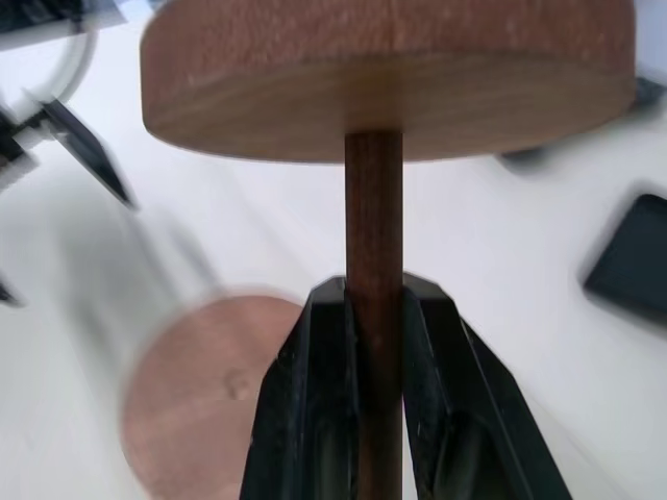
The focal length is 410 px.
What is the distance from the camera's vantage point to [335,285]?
8.9 centimetres

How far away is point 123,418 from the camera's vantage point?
251mm

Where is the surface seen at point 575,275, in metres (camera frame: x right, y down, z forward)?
(0.191, 0.020, 0.315)

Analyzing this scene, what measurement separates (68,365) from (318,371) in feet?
0.900

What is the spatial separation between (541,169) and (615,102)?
34.5 cm

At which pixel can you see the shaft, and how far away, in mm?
(373, 219), 82 mm

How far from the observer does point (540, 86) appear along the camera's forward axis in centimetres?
6.0

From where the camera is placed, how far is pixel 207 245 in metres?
0.325

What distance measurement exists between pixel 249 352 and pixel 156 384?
0.196 feet

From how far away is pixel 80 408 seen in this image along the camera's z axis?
255 millimetres

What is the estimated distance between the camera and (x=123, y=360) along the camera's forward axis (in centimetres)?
27.2

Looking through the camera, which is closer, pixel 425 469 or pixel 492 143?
pixel 425 469

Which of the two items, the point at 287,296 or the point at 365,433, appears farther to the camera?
the point at 287,296

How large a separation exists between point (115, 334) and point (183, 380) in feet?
0.217

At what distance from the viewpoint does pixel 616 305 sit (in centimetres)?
30.2

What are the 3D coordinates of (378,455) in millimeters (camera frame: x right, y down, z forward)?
(10, 42, 83)

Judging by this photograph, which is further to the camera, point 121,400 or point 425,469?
point 121,400

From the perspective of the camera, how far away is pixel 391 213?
8.2cm
